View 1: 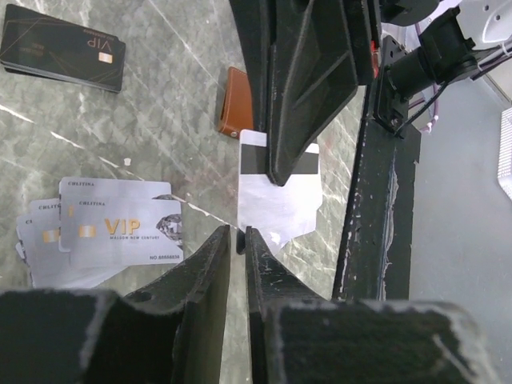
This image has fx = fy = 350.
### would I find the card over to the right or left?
Left

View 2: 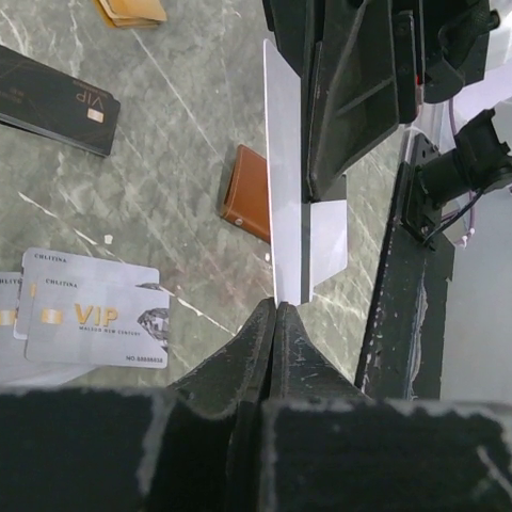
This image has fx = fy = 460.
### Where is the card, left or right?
Left

